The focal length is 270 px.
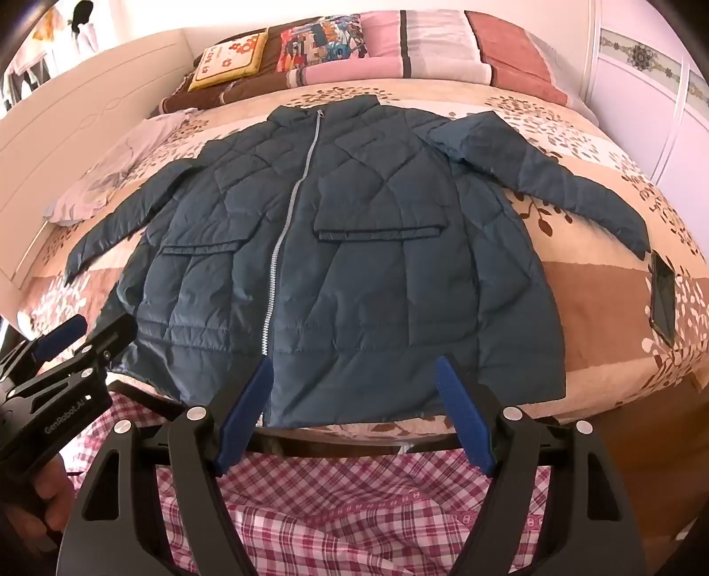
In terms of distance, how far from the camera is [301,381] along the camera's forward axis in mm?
208

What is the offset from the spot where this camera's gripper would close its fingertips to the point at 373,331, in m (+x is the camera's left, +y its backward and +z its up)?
(-0.017, -0.094, 0.005)

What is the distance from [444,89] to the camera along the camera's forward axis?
2.207ft

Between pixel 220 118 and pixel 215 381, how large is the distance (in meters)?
0.906

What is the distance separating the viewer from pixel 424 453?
0.835ft

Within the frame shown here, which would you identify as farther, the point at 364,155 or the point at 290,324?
the point at 364,155

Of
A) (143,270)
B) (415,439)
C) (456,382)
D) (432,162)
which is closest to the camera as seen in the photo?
(456,382)

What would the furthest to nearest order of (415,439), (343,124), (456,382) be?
(343,124) → (415,439) → (456,382)

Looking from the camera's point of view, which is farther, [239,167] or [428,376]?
[239,167]

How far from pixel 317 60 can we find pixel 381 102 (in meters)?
0.504

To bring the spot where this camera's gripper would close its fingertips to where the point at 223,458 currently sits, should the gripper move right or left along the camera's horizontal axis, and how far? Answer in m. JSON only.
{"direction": "left", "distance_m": 0.037}

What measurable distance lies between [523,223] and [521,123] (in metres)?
0.480

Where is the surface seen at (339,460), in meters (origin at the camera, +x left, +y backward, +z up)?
(0.014, -0.280, -0.194)

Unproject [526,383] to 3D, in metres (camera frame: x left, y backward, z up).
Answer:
(-0.138, -0.180, -0.072)

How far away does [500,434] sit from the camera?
0.218ft

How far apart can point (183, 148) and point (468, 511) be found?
3.174 ft

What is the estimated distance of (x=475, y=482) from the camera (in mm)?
193

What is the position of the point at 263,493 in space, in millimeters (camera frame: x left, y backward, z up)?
(104, -251, -236)

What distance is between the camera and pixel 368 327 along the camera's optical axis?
225mm

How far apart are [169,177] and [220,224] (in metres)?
0.252

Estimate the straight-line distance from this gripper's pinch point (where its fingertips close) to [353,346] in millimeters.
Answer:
89

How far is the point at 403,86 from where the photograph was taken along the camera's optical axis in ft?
2.278

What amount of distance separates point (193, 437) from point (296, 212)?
28.6 centimetres

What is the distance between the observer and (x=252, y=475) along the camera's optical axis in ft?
0.877

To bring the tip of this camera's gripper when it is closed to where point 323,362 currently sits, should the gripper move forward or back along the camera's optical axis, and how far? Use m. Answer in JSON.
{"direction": "forward", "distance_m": 0.085}

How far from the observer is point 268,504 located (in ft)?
0.785

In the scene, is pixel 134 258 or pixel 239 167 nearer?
pixel 134 258
